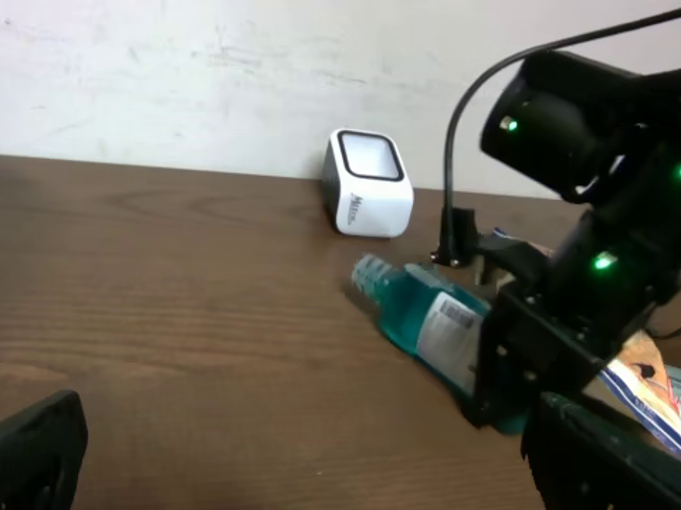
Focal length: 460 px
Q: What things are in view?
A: A teal bottle, a small white box-shaped object, a black robot arm with green lights, and a colourful packet partly hidden behind the arm are in view.
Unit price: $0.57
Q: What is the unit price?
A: The unit price is $0.57.
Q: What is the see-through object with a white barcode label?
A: It is a bottle lying on its side.
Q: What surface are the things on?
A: They are on a brown wood-grain surface next to a pale wall.
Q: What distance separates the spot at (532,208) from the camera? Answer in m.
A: In camera coordinates, the spot at (532,208) has a depth of 0.739 m.
